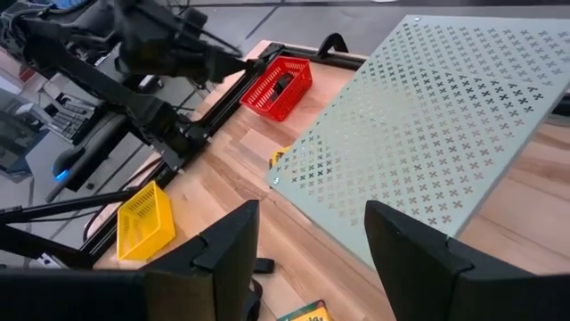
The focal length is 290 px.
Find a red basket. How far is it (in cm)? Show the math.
Pixel: (276, 110)
Edges: (258, 113), (304, 59)
Apparent size = √((304 − 258)² + (113 − 59)²) = 71 px
Physical size ≈ 15.9 cm
Distance from the camera = focal length × physical size ÷ apparent size = 290 × 15.9 ÷ 71 = 64.9 cm
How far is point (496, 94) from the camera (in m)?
0.282
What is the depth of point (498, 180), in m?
0.244
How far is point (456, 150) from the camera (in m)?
0.271
